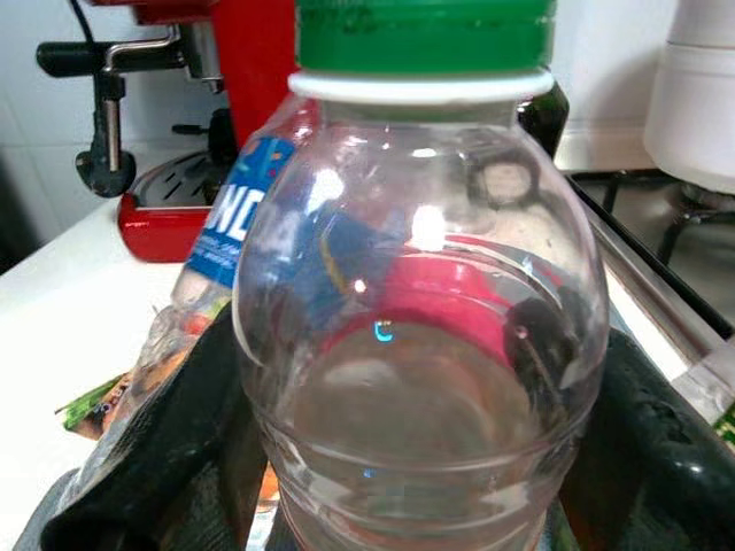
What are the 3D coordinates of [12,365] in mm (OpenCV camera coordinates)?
(-209, 55, 268)

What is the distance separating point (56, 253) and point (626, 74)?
0.57m

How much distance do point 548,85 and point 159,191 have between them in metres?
0.40

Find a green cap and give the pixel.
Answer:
(418, 33)

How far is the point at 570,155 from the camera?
0.50 m

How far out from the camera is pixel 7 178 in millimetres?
543

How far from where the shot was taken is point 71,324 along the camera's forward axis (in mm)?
303

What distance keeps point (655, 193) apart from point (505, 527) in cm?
42.2

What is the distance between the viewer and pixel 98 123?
348 mm

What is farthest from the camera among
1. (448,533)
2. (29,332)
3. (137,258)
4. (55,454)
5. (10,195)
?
(10,195)

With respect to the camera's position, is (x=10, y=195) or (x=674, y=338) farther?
(x=10, y=195)

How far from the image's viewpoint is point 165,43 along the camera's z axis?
1.179 ft

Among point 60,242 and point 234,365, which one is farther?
point 60,242

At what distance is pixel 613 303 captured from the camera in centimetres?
30.4

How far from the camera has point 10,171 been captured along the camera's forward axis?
53.9cm

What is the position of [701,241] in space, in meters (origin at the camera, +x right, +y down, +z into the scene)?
(0.241, -0.022, 0.337)

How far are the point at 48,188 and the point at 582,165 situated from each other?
0.62 metres

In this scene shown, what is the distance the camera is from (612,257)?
34.1 cm
